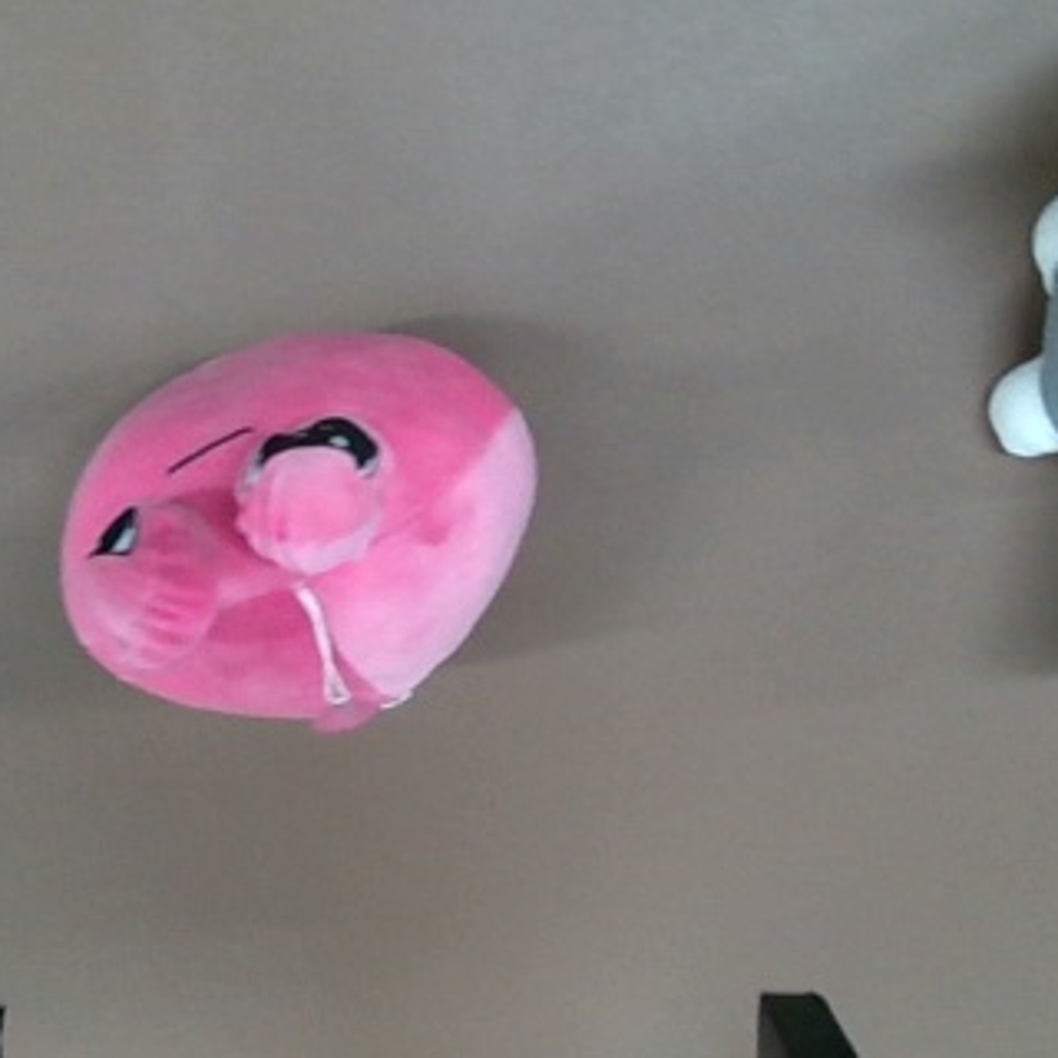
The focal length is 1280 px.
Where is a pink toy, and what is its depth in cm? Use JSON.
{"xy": [295, 530], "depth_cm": 38.4}
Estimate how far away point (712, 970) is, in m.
0.641
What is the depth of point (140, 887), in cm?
63.9
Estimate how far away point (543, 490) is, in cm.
57.3
